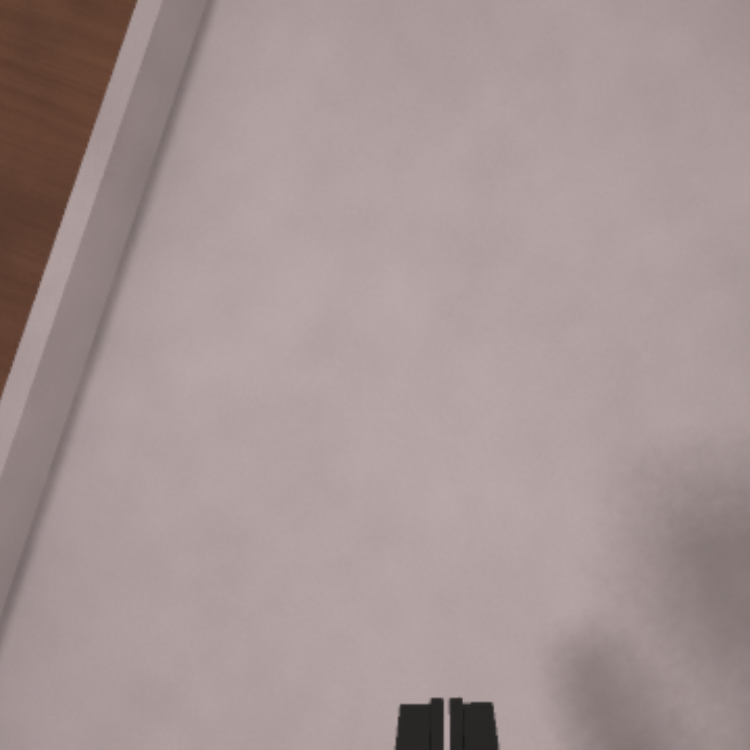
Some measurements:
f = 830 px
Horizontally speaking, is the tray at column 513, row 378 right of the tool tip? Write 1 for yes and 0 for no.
1
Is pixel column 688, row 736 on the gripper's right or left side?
It's right for pixel column 688, row 736.
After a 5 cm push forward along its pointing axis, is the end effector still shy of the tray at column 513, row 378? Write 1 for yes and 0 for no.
1
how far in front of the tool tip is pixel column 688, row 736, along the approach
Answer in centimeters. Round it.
Approx. 7 cm.
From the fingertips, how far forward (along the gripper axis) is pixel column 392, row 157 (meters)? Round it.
0.15 m forward.
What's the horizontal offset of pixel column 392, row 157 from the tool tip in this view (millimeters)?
13 mm left to line up with pixel column 392, row 157.
